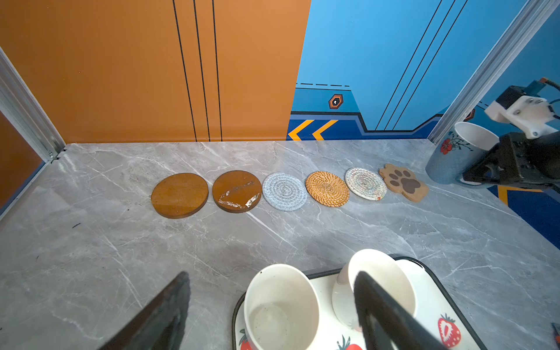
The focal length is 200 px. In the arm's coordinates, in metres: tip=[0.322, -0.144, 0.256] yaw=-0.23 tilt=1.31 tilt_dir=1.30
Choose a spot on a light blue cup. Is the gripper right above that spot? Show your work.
Light blue cup: pixel (452, 163)
Going straight down, the gripper lands at: (250, 344)
Offset right in the picture ≈ 0.364 m
Offset up in the picture ≈ 0.249 m
Picture right, in the arm's axes = (cos(yaw), sin(yaw)) = (cos(-0.23), sin(-0.23)) = (0.974, -0.228)
Picture up, in the arm's axes = (-sin(yaw), cos(yaw)) = (0.228, 0.974)
Move = offset right * picture right + offset up * picture up = 0.364 * (0.974, -0.228) + 0.249 * (0.228, 0.974) = (0.411, 0.160) m
New position = tip + move = (0.322, -0.144) + (0.411, 0.160) = (0.733, 0.016) m
Distance to move = sqrt(0.411^2 + 0.160^2) = 0.441 m
Lined up (within 0.02 m)? 0.441 >= 0.02, so no
